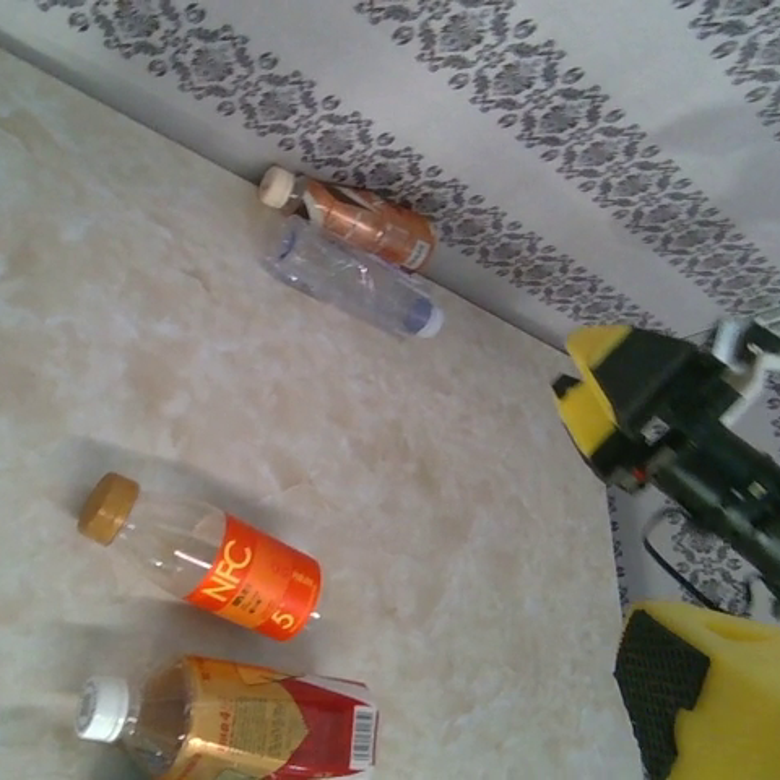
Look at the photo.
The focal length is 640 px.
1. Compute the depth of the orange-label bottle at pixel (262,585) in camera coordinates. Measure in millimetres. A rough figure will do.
about 385 millimetres
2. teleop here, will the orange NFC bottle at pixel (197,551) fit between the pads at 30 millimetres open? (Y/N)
N
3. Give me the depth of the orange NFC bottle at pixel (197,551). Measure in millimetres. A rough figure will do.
about 376 millimetres
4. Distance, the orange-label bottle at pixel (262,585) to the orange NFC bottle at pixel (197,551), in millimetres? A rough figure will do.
about 45 millimetres
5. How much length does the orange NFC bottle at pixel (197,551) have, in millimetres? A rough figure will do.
about 153 millimetres
